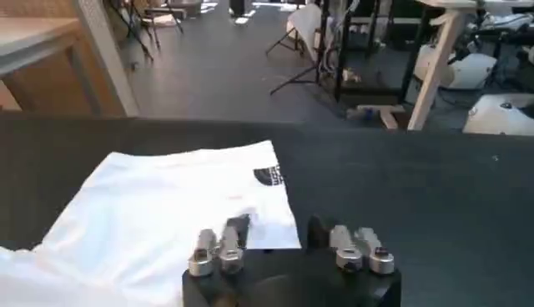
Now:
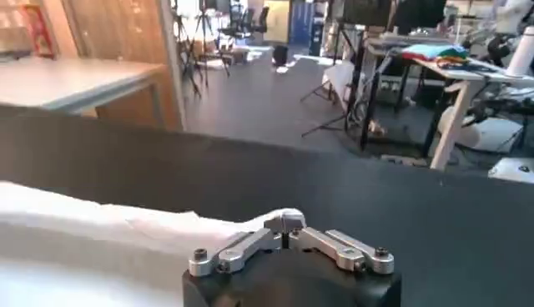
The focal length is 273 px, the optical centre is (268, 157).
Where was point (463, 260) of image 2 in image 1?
out of view
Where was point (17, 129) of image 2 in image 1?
out of view
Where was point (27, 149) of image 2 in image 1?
out of view
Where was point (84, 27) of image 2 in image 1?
out of view
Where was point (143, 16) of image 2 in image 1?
out of view
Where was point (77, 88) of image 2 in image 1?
out of view
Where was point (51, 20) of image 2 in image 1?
out of view
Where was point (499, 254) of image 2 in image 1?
out of view
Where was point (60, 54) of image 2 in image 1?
out of view
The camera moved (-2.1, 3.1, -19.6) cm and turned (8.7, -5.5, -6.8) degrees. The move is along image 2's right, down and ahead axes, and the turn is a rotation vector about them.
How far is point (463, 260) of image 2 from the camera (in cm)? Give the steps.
Match in image 1: out of view, so can't triangulate
Depth: about 31.1 cm
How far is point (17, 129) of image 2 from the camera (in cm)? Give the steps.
Match in image 1: out of view, so can't triangulate
Depth: about 57.4 cm
